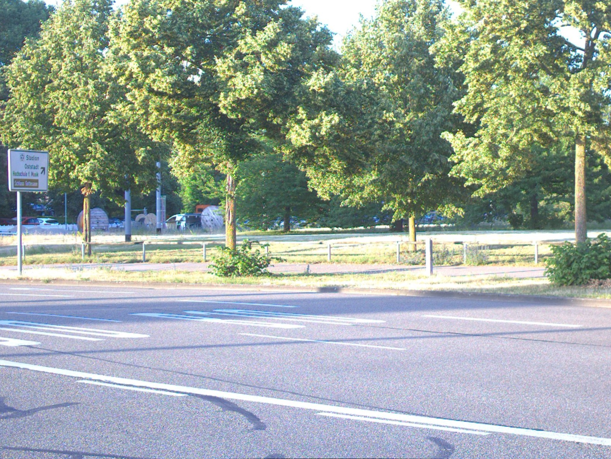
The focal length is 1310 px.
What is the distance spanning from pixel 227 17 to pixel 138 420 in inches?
955

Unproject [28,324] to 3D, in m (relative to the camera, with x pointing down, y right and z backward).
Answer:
(1.37, -4.03, -19.08)

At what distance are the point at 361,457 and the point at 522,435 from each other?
5.18ft

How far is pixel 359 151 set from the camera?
33406 millimetres

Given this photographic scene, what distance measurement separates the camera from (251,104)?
31.9 meters

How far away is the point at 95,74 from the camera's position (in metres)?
43.6

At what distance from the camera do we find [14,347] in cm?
1564

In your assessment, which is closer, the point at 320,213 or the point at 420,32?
the point at 420,32

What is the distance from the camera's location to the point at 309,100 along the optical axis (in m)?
32.4

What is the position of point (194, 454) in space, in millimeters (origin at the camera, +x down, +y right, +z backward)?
(1443, -715, -8477)

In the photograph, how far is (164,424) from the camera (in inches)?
385

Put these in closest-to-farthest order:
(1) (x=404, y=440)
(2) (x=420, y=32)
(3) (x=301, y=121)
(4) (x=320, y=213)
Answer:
(1) (x=404, y=440), (3) (x=301, y=121), (2) (x=420, y=32), (4) (x=320, y=213)

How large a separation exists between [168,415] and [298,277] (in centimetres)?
2261

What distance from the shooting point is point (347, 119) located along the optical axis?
31966mm

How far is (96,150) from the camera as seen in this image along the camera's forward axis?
44673 millimetres

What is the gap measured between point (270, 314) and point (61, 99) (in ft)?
82.9

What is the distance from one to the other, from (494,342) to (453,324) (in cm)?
266

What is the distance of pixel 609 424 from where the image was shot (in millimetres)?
9799

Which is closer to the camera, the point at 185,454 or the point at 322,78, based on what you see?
the point at 185,454

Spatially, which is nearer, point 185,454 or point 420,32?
point 185,454

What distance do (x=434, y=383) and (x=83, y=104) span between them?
33105 mm

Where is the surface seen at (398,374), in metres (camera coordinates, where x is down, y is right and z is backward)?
(1.42, 0.92, -12.93)

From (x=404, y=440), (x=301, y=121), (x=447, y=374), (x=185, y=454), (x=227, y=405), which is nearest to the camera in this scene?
(x=185, y=454)
